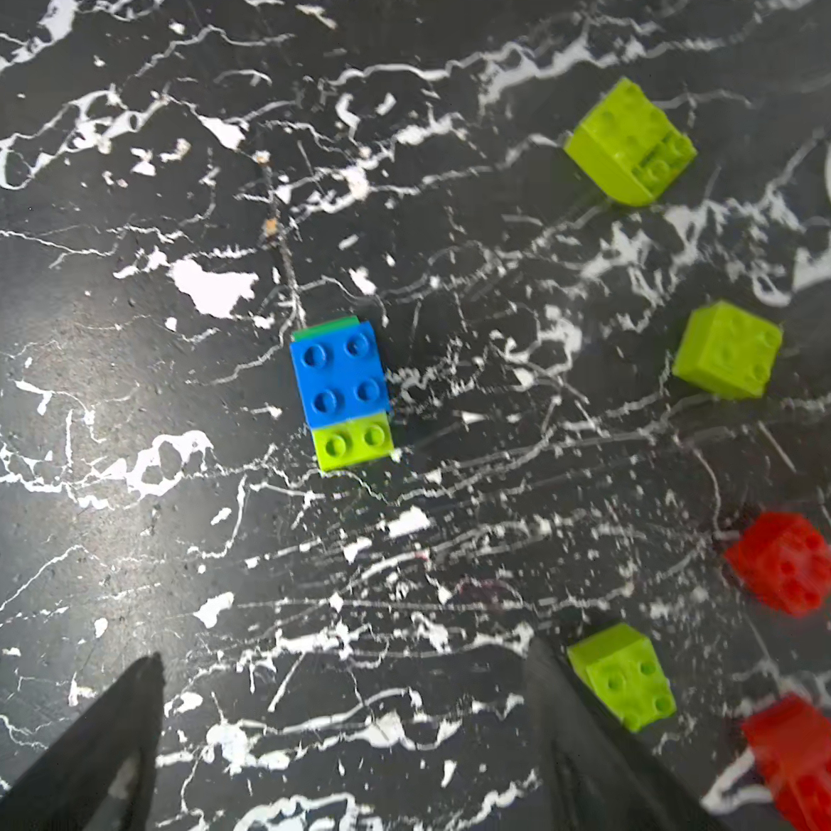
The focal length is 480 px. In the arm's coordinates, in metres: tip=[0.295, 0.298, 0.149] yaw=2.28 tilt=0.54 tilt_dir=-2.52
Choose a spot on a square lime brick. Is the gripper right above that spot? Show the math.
Square lime brick: at (613, 657)
Spot straight below the gripper: (336, 545)
Offset right in the picture ≈ 0.124 m
Offset up in the picture ≈ -0.042 m
Picture right, in the arm's axes = (cos(yaw), sin(yaw)) = (cos(2.28), sin(2.28)) = (-0.651, 0.759)
Picture up, in the arm's axes = (-sin(yaw), cos(yaw)) = (-0.759, -0.651)
Move = offset right × picture right + offset up × picture up = 0.124 × (-0.651, 0.759) + (-0.042) × (-0.759, -0.651) = (-0.049, 0.121) m
New position = tip + move = (0.295, 0.298) + (-0.049, 0.121) = (0.246, 0.419) m
Distance to move = √((-0.049)² + 0.121²) = 0.131 m
Lined up (within 0.02 m)? 0.131 ≥ 0.02, so no
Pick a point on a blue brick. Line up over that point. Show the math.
Blue brick: at (338, 367)
Spot straight below the gripper: (336, 545)
Offset right in the picture ≈ -0.002 m
Offset up in the picture ≈ 0.071 m
Picture right, in the arm's axes = (cos(yaw), sin(yaw)) = (cos(2.28), sin(2.28)) = (-0.651, 0.759)
Picture up, in the arm's axes = (-sin(yaw), cos(yaw)) = (-0.759, -0.651)
Move = offset right × picture right + offset up × picture up = -0.002 × (-0.651, 0.759) + 0.071 × (-0.759, -0.651) = (-0.053, -0.048) m
New position = tip + move = (0.295, 0.298) + (-0.053, -0.048) = (0.242, 0.250) m
Distance to move = √((-0.053)² + (-0.048)²) = 0.072 m
Lined up before the move (within 0.02 m)? 0.072 ≥ 0.02, so no
